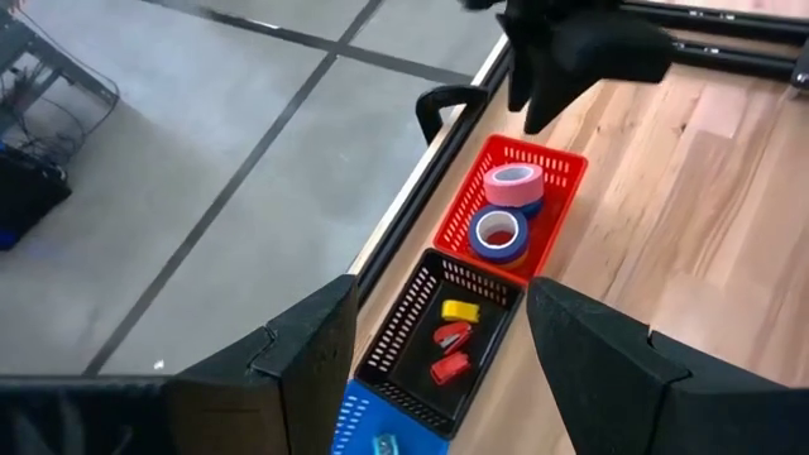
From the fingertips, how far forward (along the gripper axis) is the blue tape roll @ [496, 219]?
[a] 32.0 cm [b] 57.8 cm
[a]
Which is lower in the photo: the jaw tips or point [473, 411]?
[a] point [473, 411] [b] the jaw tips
[a]
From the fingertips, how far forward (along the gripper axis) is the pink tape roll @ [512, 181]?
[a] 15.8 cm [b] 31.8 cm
[b]
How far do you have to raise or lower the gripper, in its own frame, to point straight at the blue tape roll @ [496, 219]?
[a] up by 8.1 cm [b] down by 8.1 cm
[b]
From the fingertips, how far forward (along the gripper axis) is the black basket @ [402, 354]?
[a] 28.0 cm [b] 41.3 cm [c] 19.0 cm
[a]
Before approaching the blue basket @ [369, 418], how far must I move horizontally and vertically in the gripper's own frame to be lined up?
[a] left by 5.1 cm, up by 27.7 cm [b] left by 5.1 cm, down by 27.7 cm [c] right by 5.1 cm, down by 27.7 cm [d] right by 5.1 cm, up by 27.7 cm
[b]
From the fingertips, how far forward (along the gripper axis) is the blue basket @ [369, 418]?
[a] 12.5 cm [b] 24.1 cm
[b]
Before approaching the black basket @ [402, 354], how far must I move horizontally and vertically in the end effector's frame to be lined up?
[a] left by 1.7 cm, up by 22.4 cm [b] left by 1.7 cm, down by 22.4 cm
[b]
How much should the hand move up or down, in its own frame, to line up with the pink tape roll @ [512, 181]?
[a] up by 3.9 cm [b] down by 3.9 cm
[b]
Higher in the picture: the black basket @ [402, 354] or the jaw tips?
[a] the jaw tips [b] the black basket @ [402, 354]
[a]
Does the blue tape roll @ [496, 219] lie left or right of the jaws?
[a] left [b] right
[b]
